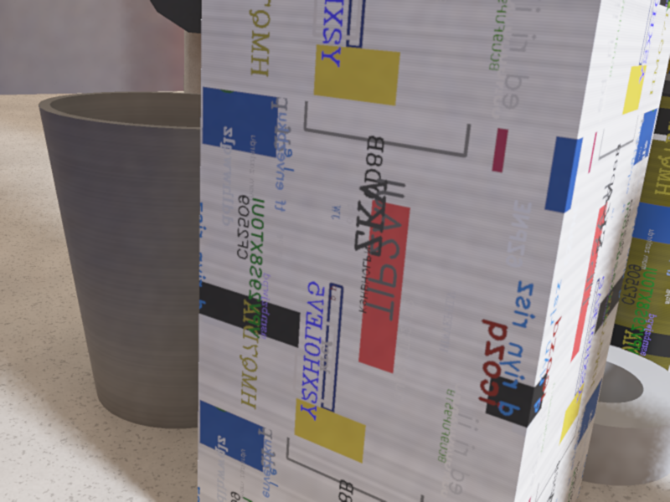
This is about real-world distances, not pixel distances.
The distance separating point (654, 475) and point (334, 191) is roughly 0.144m.
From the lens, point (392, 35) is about 0.115m away.
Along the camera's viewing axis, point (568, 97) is 0.103m out.
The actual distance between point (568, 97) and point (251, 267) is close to 0.069m.
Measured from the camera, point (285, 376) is 0.145m away.
